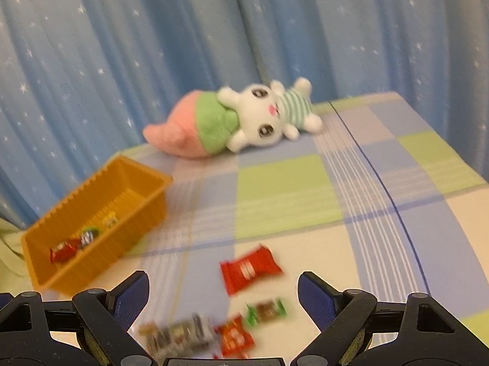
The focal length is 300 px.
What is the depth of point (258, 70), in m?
0.688
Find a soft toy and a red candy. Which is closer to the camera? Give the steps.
Soft toy: pixel (198, 128), depth ≈ 54.2 cm
Red candy: pixel (241, 273), depth ≈ 33.3 cm
Comparison: 33.3 < 54.2
Closer to the camera: red candy
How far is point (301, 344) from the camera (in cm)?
26.0
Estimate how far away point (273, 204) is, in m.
0.436
